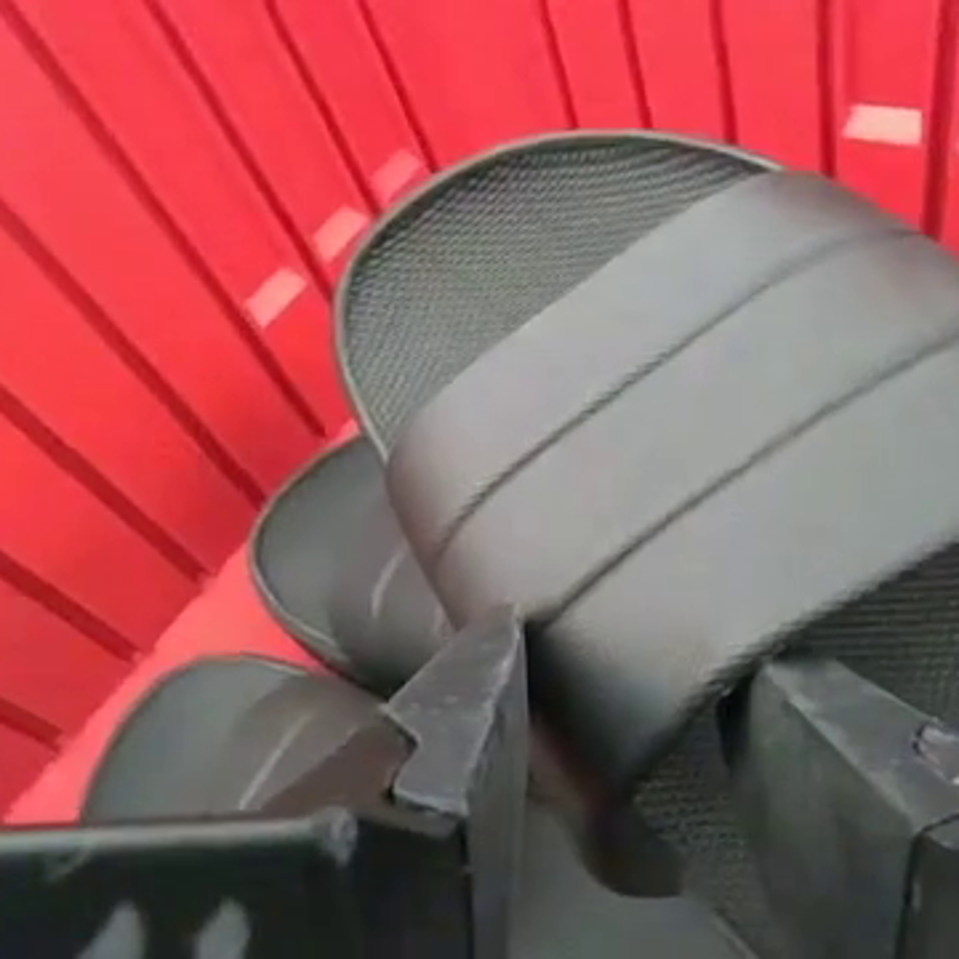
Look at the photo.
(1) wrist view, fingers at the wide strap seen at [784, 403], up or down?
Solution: up
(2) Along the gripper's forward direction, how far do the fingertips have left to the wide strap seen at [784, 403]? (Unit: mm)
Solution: 10
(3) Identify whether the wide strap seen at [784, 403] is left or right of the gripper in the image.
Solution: right
